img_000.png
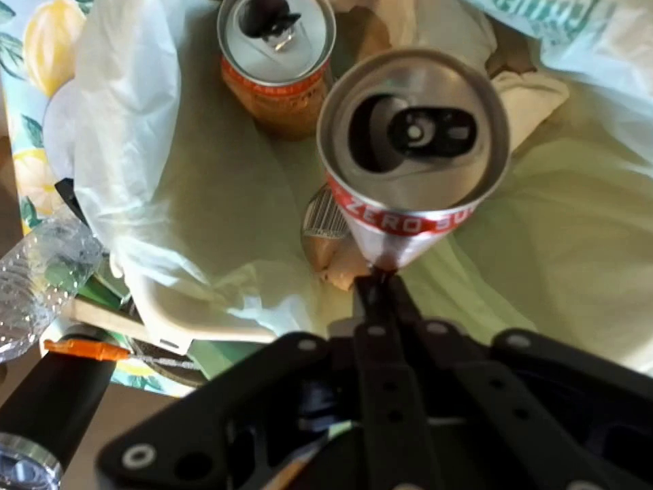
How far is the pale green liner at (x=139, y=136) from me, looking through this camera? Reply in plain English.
The depth of the pale green liner at (x=139, y=136) is 19.0 cm.
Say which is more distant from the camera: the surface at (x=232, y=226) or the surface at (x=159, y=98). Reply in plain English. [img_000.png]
Between the surface at (x=232, y=226) and the surface at (x=159, y=98), the one lying at greater depth is the surface at (x=232, y=226).
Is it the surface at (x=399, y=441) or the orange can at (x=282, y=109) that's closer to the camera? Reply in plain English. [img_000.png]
Out of the surface at (x=399, y=441) and the orange can at (x=282, y=109), closest to the camera is the surface at (x=399, y=441).
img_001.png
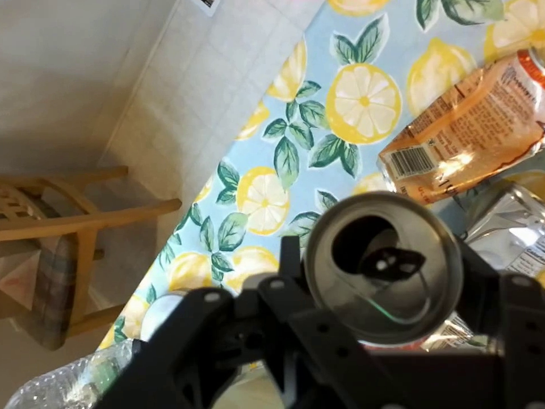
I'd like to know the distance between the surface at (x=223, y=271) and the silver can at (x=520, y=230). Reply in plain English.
The distance of the surface at (x=223, y=271) from the silver can at (x=520, y=230) is about 33.0 cm.
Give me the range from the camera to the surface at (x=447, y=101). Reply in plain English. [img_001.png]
The distance between the camera and the surface at (x=447, y=101) comes out to 33.6 cm.
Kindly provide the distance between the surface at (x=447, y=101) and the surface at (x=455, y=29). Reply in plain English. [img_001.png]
Straight-line distance, the surface at (x=447, y=101) to the surface at (x=455, y=29): 6.3 cm.
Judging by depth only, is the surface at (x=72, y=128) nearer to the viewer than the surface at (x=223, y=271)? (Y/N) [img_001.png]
N
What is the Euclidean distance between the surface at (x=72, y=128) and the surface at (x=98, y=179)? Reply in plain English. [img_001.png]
Between the surface at (x=72, y=128) and the surface at (x=98, y=179), the distance is 20.2 cm.
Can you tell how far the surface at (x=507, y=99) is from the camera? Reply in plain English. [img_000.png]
The image puts the surface at (x=507, y=99) at a depth of 34.7 cm.
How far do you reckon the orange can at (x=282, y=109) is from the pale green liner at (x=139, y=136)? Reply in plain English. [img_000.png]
The distance of the orange can at (x=282, y=109) from the pale green liner at (x=139, y=136) is about 9.1 cm.
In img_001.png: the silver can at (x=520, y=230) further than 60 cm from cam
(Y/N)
N
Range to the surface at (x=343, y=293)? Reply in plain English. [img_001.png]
The surface at (x=343, y=293) sits 13.3 cm from the camera.
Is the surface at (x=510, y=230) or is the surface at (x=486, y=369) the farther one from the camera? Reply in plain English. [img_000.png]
From the camera's viewpoint, the farther of the surface at (x=510, y=230) and the surface at (x=486, y=369) is the surface at (x=510, y=230).
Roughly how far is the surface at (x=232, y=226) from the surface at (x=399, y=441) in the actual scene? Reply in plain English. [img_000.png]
The Euclidean distance from the surface at (x=232, y=226) to the surface at (x=399, y=441) measures 19.1 cm.
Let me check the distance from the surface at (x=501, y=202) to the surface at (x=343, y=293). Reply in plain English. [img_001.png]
The surface at (x=501, y=202) and the surface at (x=343, y=293) sit about 21.9 cm from each other.
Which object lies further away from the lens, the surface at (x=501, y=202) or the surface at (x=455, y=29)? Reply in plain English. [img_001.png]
When the surface at (x=501, y=202) and the surface at (x=455, y=29) are compared by camera distance, the farther is the surface at (x=455, y=29).
